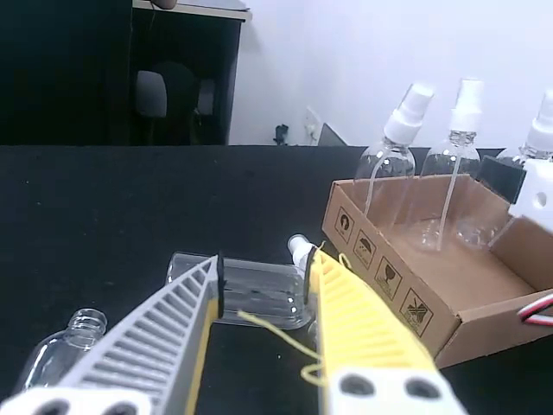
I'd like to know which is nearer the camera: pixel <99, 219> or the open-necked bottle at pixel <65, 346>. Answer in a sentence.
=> The open-necked bottle at pixel <65, 346> is closest.
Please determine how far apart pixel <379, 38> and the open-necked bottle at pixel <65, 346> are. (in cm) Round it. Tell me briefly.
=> Estimated: 111 cm.
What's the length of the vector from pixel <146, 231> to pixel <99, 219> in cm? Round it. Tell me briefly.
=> About 4 cm apart.
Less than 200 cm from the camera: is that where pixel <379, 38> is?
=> yes
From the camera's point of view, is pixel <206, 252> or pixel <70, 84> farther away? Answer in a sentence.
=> It would be pixel <70, 84>.
